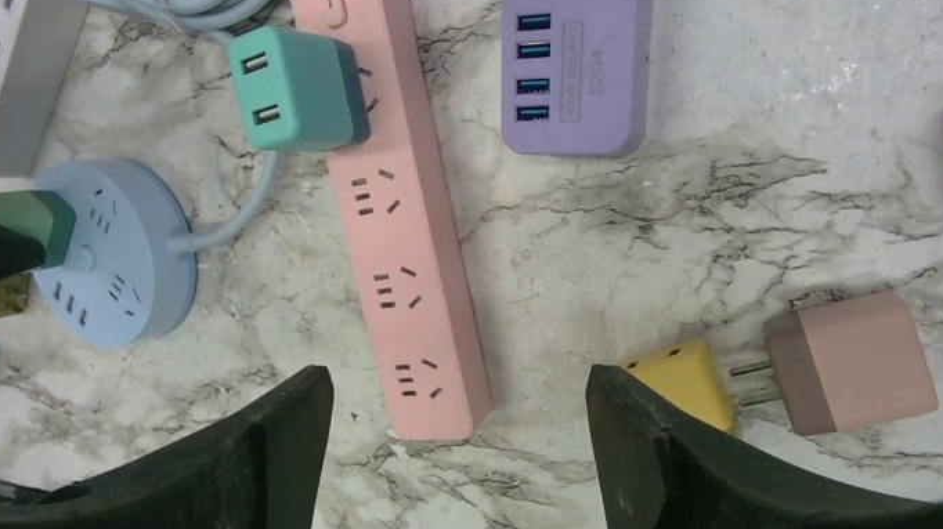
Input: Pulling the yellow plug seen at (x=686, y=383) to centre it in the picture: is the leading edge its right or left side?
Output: left
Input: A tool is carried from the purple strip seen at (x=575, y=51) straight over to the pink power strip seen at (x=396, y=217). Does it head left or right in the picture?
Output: left
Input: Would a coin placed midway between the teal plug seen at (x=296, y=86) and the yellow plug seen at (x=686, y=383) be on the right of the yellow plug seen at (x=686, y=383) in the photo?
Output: no
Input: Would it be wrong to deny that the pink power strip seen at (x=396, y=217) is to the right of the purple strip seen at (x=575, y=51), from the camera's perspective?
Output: no
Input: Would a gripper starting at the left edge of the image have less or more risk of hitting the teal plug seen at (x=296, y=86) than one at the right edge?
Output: more
